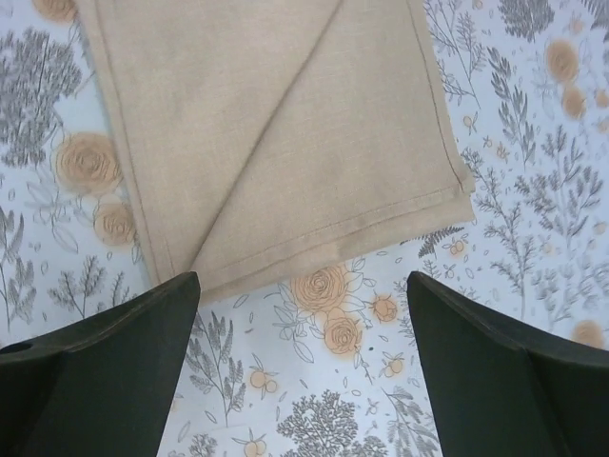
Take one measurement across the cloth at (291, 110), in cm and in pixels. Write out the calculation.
Physical size ≈ 25.1 cm
Opposite edges: (119, 157), (437, 72)
Size in the image = √((437 − 119)² + (157 − 72)²) = 329 px
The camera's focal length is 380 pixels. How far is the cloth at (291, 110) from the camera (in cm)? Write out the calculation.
Depth = focal length × physical size / size in the image = 380 × 25.1 / 329 = 29.0 cm
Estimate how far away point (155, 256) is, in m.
0.237
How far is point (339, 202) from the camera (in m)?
0.277
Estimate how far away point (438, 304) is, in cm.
11.3
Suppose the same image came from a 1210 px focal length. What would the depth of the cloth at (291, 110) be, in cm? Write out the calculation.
Depth = focal length × physical size / size in the image = 1210 × 25.1 / 329 = 92.3 cm
